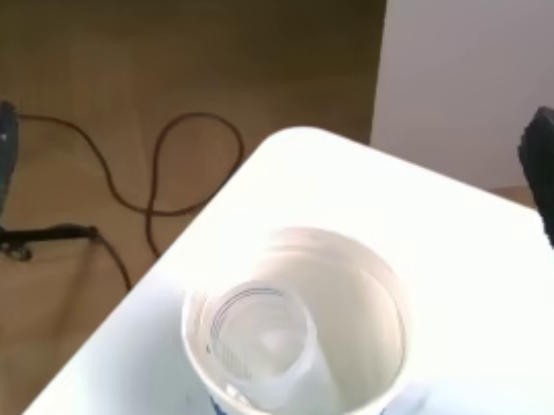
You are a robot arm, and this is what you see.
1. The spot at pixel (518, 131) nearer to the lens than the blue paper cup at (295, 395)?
nope
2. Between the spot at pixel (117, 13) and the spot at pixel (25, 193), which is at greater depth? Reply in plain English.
My answer is the spot at pixel (117, 13).
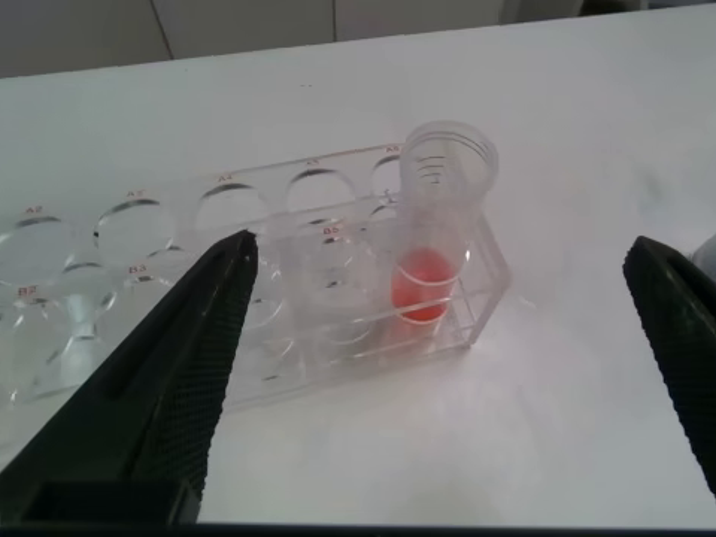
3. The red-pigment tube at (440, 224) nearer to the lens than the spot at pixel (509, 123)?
yep
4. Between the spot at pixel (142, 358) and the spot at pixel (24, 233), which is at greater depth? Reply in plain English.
My answer is the spot at pixel (24, 233).
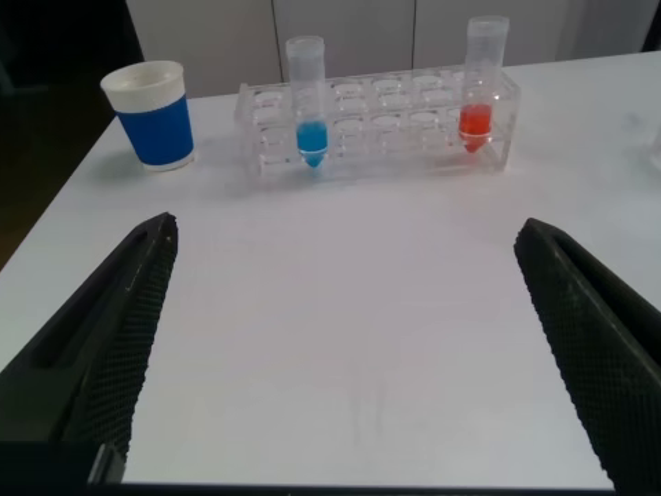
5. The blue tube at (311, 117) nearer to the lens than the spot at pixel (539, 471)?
nope
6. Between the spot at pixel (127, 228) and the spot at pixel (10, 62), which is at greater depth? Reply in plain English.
My answer is the spot at pixel (10, 62).
